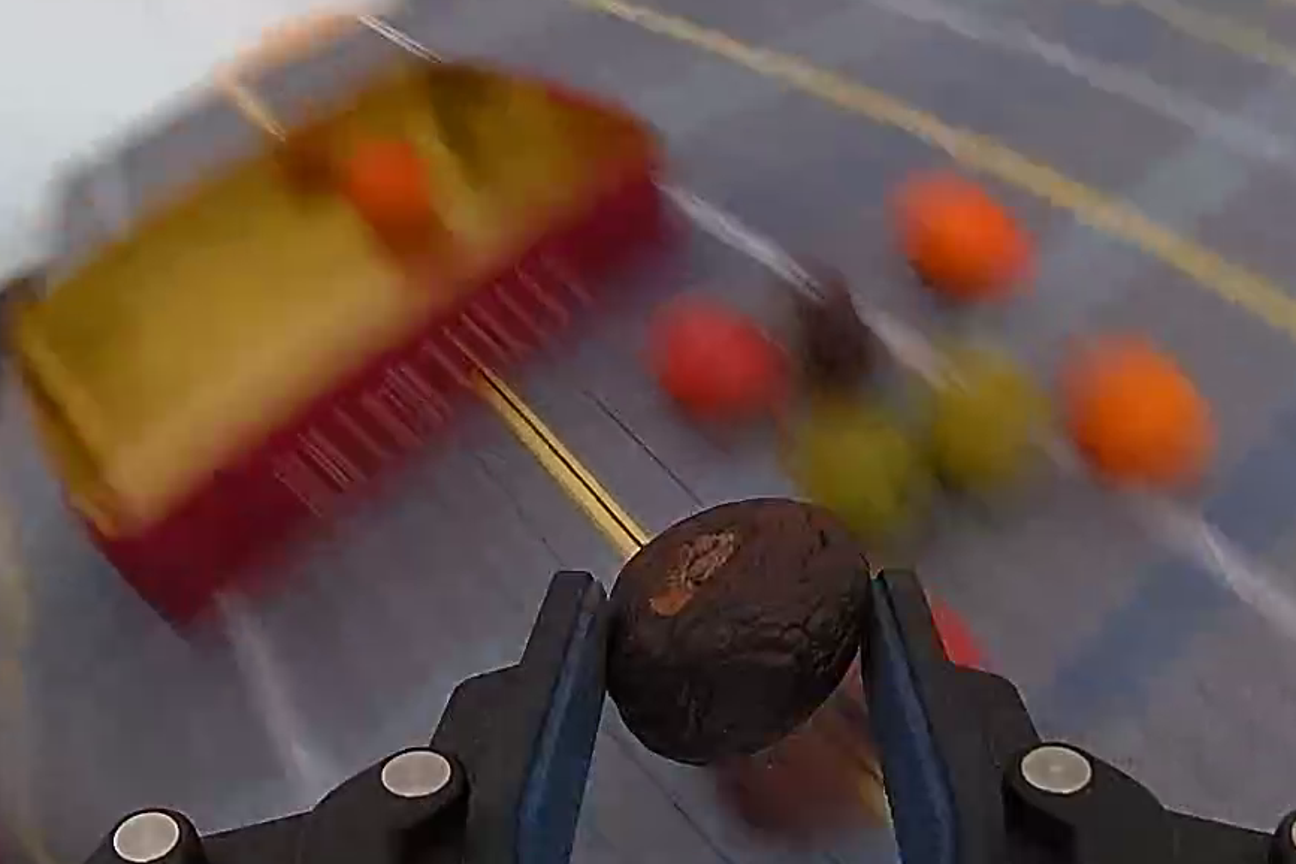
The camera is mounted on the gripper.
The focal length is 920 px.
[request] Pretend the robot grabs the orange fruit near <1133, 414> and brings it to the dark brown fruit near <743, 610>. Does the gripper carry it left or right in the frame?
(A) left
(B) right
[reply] (A)
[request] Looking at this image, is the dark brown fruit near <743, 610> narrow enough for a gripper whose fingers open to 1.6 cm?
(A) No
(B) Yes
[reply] (A)
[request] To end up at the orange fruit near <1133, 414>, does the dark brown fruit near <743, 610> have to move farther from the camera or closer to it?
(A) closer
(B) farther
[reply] (B)
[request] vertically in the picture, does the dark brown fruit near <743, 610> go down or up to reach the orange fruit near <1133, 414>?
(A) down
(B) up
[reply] (B)
